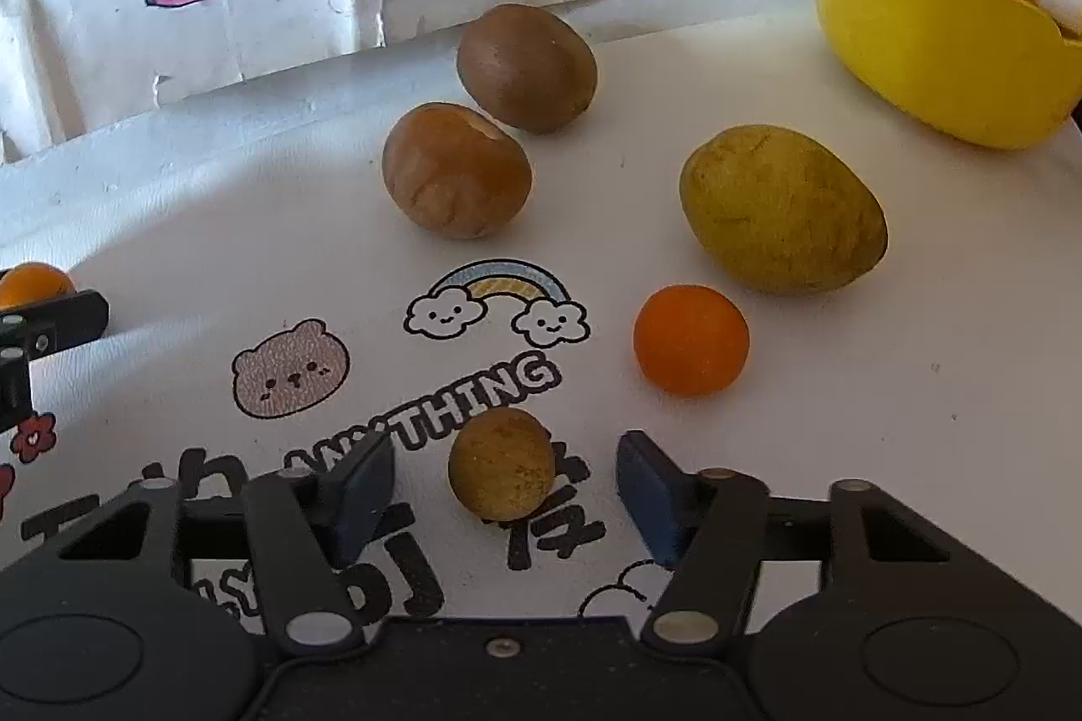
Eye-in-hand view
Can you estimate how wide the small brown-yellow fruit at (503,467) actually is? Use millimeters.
26 mm
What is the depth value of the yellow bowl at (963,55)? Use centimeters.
21.4 cm
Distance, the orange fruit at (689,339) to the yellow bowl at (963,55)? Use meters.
0.207 m
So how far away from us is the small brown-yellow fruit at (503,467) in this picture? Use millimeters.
146 mm
